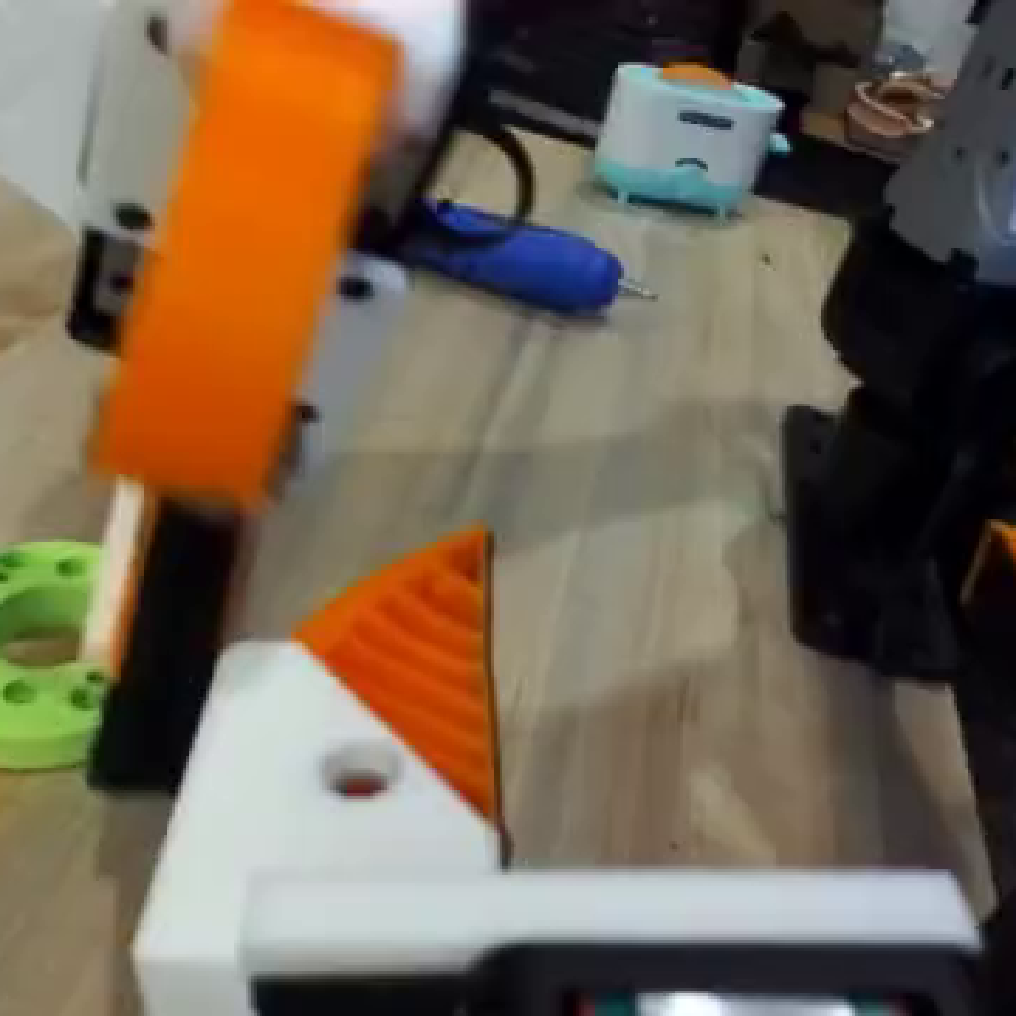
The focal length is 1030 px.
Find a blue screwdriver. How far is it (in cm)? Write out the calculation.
Location: (546, 266)
Endpoints: (520, 300), (539, 227)
Size in pixels = √((539 - 520)² + (300 - 227)²) = 75 px
True size ≈ 4.5 cm
Distance from the camera = focal length × true size / size in pixels = 1030 × 4.5 / 75 = 61.8 cm
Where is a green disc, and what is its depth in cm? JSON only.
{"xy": [7, 715], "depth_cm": 30.1}
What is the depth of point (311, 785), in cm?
11.1
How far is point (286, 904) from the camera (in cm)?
9.6
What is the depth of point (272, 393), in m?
0.117
